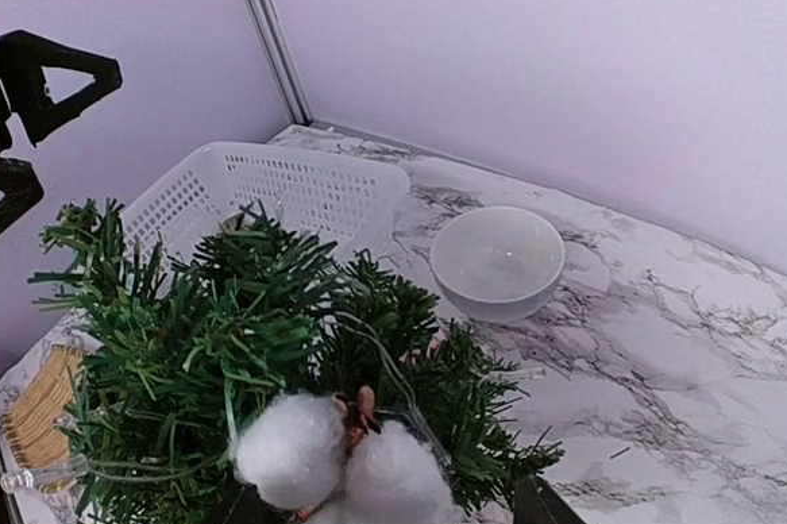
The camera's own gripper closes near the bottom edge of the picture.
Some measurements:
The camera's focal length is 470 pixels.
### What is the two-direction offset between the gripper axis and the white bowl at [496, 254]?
Move the gripper 10.9 cm right and 9.0 cm down.

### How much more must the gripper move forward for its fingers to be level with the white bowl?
I'd say 33.8 cm.

